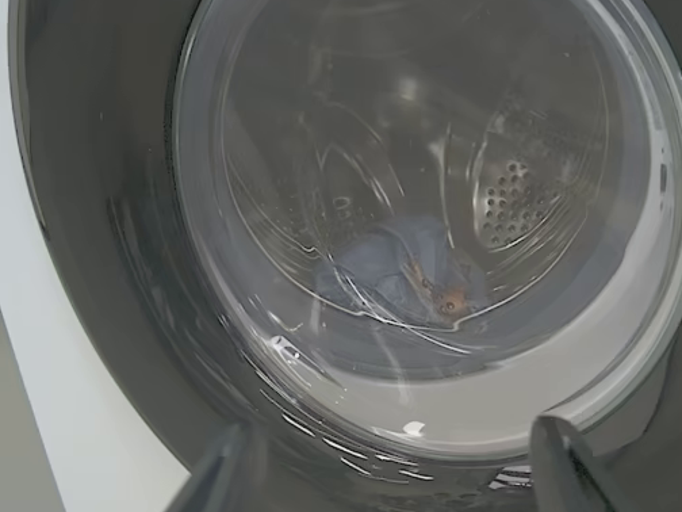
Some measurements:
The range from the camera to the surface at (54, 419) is 50.3 cm.
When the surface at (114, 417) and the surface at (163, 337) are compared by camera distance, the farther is the surface at (114, 417).
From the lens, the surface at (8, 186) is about 42.3 cm away.
